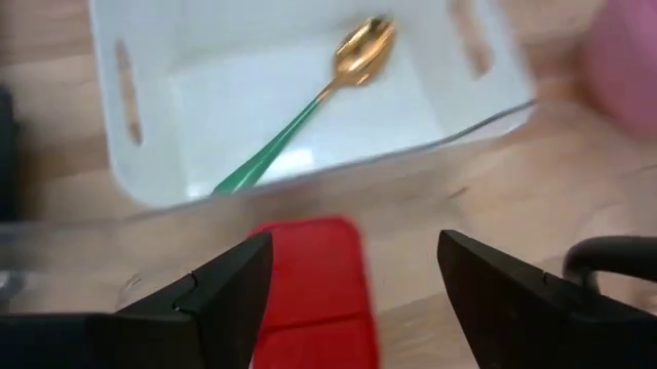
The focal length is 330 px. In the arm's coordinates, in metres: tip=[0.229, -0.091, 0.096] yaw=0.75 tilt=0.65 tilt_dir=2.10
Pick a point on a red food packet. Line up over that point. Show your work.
Red food packet: pixel (307, 277)
Spot straight below the gripper: (349, 250)
Offset right in the image ≈ -0.015 m
Offset up in the image ≈ -0.010 m
Image right, in the arm's axes = (cos(yaw), sin(yaw)) = (cos(0.75), sin(0.75)) = (0.732, 0.682)
Image up, in the arm's axes = (-sin(yaw), cos(yaw)) = (-0.682, 0.732)
Move = offset right × image right + offset up × image up = -0.015 × (0.732, 0.682) + (-0.010) × (-0.682, 0.732) = (-0.004, -0.018) m
New position = tip + move = (0.229, -0.091) + (-0.004, -0.018) = (0.225, -0.109) m
Length of the move = √((-0.004)² + (-0.018)²) = 0.018 m
Lined up before moving (within 0.02 m)? 0.018 < 0.02, so yes
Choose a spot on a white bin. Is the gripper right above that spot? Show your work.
White bin: pixel (144, 185)
Spot straight below the gripper: (349, 250)
Offset right in the image ≈ -0.087 m
Offset up in the image ≈ 0.029 m
Image right, in the arm's axes = (cos(yaw), sin(yaw)) = (cos(0.75), sin(0.75)) = (0.732, 0.682)
Image up, in the arm's axes = (-sin(yaw), cos(yaw)) = (-0.682, 0.732)
Move = offset right × image right + offset up × image up = -0.087 × (0.732, 0.682) + 0.029 × (-0.682, 0.732) = (-0.083, -0.038) m
New position = tip + move = (0.229, -0.091) + (-0.083, -0.038) = (0.146, -0.129) m
Length of the move = √((-0.083)² + (-0.038)²) = 0.091 m
Lined up (within 0.02 m)? 0.091 ≥ 0.02, so no
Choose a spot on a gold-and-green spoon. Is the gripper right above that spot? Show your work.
Gold-and-green spoon: pixel (319, 97)
Spot straight below the gripper: (349, 250)
Offset right in the image ≈ -0.002 m
Offset up in the image ≈ 0.112 m
Image right, in the arm's axes = (cos(yaw), sin(yaw)) = (cos(0.75), sin(0.75)) = (0.732, 0.682)
Image up, in the arm's axes = (-sin(yaw), cos(yaw)) = (-0.682, 0.732)
Move = offset right × image right + offset up × image up = -0.002 × (0.732, 0.682) + 0.112 × (-0.682, 0.732) = (-0.078, 0.081) m
New position = tip + move = (0.229, -0.091) + (-0.078, 0.081) = (0.151, -0.010) m
Length of the move = √((-0.078)² + 0.081²) = 0.112 m
Lined up (within 0.02 m)? 0.112 ≥ 0.02, so no
